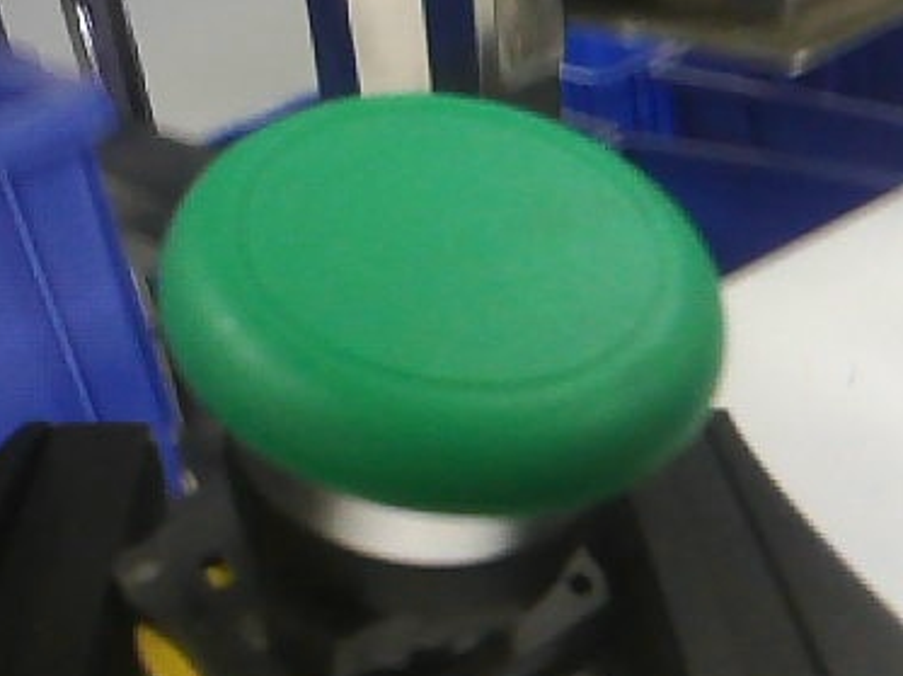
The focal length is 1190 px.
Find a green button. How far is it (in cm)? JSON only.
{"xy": [432, 301], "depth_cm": 7.5}
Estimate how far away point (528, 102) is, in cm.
58.2
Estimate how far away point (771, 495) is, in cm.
9.7
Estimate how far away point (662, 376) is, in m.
0.072
